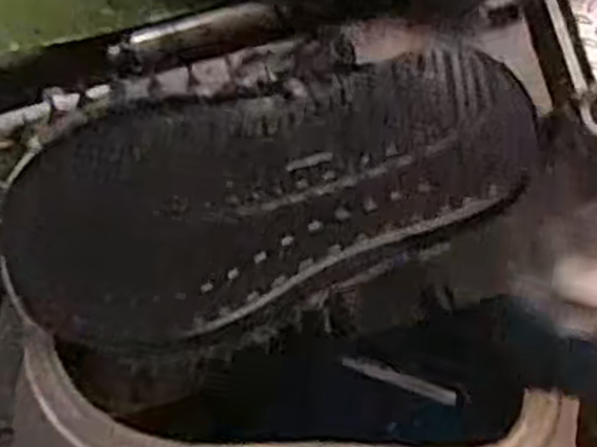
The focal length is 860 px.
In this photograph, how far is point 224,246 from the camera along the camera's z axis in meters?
0.450

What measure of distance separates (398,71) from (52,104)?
0.646ft

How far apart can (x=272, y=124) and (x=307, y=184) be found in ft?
0.124

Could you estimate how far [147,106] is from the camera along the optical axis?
18.58 inches

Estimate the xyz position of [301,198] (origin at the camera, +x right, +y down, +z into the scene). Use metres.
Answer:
(0.003, -0.013, 0.443)

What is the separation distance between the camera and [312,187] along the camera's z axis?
0.443 m

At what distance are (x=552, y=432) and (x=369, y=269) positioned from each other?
0.127 meters

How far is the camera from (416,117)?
1.430 feet

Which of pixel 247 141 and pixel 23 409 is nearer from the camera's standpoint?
pixel 247 141

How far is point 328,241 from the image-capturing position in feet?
1.440

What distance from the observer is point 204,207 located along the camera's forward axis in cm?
45.6

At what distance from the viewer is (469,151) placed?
43.3 cm

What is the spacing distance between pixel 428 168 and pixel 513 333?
21.1cm

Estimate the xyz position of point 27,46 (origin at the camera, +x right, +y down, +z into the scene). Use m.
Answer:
(-0.153, -0.104, 0.521)

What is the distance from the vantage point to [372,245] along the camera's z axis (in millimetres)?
435

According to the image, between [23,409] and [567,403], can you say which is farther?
[23,409]

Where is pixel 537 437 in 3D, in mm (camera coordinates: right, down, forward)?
(124, 110, 443)

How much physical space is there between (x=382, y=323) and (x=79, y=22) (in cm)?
27.6

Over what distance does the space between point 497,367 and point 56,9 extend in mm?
364

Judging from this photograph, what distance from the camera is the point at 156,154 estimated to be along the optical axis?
1.535 feet
